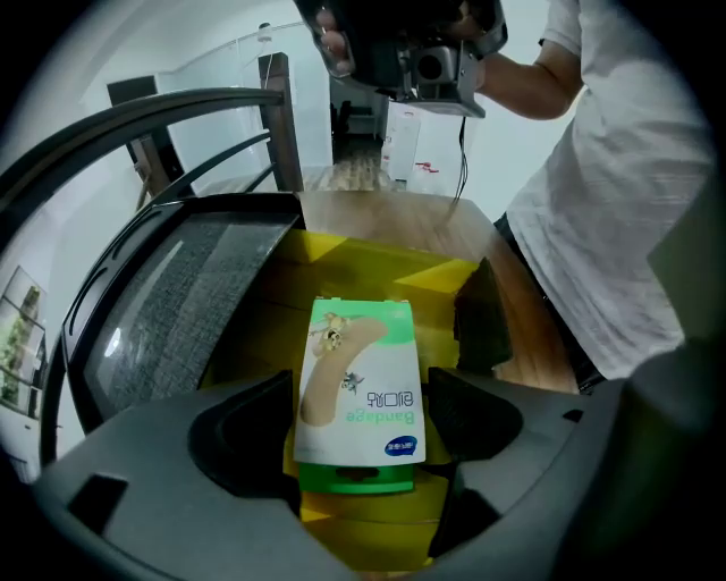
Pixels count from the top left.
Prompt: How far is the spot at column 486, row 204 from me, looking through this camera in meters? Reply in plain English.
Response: The distance between the camera and the spot at column 486, row 204 comes out to 1.18m.

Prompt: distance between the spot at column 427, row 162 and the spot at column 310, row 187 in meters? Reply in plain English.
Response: Measured in 3D, the distance from the spot at column 427, row 162 to the spot at column 310, row 187 is 1.71m.

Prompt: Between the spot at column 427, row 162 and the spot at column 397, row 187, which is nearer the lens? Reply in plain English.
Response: Comparing the spot at column 397, row 187 and the spot at column 427, row 162, the smaller distance from the camera belongs to the spot at column 427, row 162.

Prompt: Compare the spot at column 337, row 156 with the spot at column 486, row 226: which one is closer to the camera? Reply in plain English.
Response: Comparing the spot at column 337, row 156 and the spot at column 486, row 226, the smaller distance from the camera belongs to the spot at column 486, row 226.

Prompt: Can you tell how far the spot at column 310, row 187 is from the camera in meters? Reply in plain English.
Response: The camera is separated from the spot at column 310, row 187 by 2.28m.

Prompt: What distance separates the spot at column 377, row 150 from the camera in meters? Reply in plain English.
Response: The spot at column 377, row 150 is at a depth of 3.50m.

